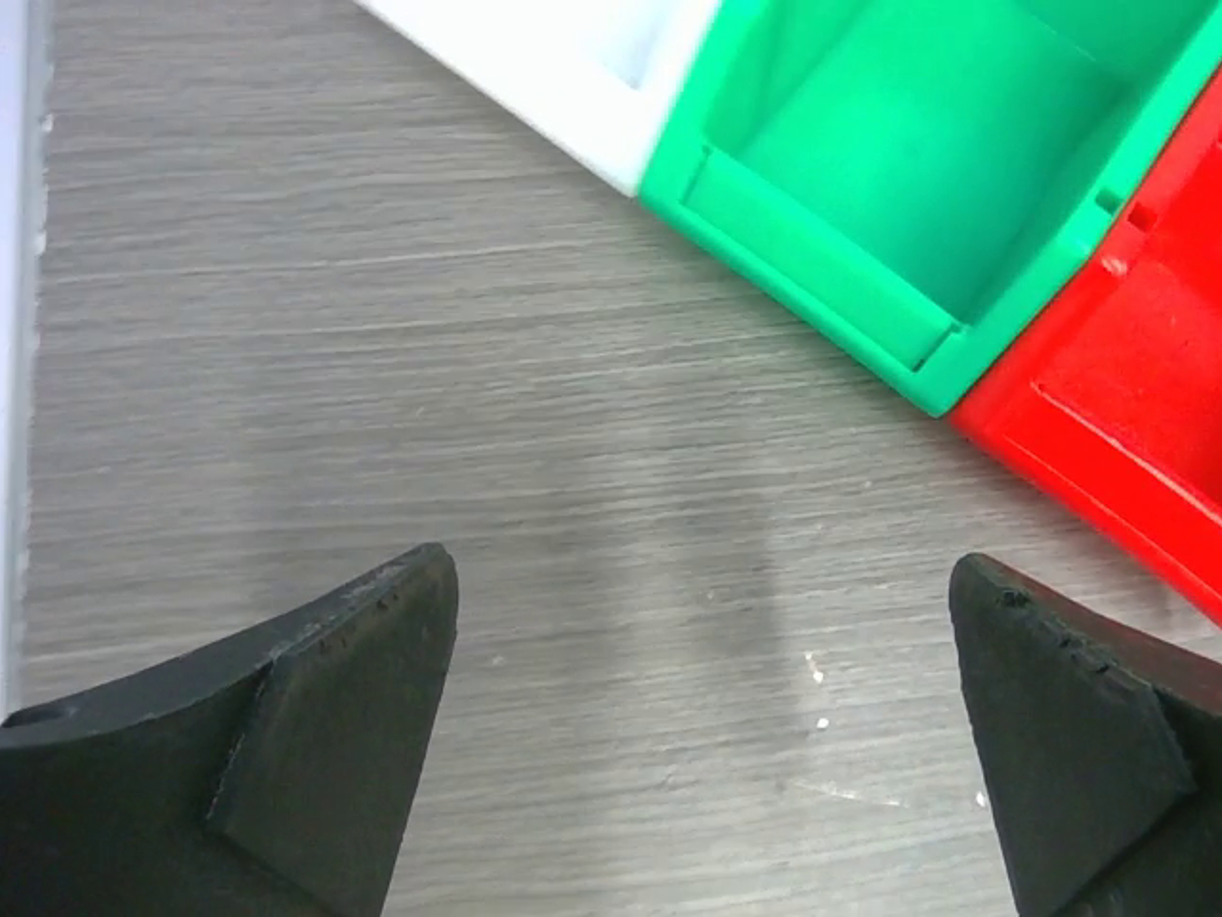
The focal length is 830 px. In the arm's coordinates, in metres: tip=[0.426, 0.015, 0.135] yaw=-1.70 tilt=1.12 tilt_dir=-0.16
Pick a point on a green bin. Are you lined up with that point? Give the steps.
Green bin: at (917, 153)
Spot straight below the gripper: (681, 611)
Error right in the picture ~ 0.084 m
Error up in the picture ~ 0.164 m
Picture right, in the arm's axes = (cos(yaw), sin(yaw)) = (cos(-1.70), sin(-1.70)) = (-0.129, -0.992)
Picture up, in the arm's axes = (-sin(yaw), cos(yaw)) = (0.992, -0.129)
Move = error right * picture right + error up * picture up = 0.084 * (-0.129, -0.992) + 0.164 * (0.992, -0.129) = (0.152, -0.104) m
Target = tip + move = (0.426, 0.015) + (0.152, -0.104) = (0.578, -0.089) m
Distance to move = sqrt(0.152**2 + (-0.104)**2) = 0.184 m
Lined up (within 0.02 m)? 0.184 >= 0.02, so no
